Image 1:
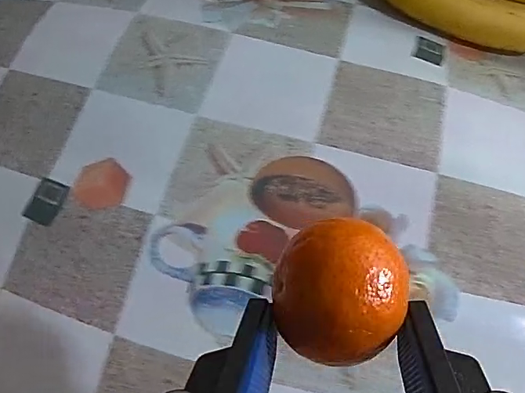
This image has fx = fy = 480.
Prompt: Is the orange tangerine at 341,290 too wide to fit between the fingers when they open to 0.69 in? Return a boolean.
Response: True

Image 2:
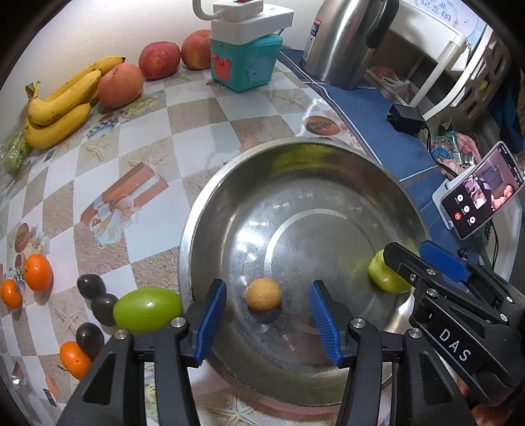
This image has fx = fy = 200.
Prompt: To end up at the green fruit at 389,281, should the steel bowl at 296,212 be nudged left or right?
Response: right

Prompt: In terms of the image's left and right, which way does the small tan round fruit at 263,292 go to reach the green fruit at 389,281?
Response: right

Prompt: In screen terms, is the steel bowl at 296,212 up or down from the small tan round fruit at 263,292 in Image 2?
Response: up

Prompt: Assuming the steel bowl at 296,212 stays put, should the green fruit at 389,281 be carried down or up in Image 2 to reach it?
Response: up

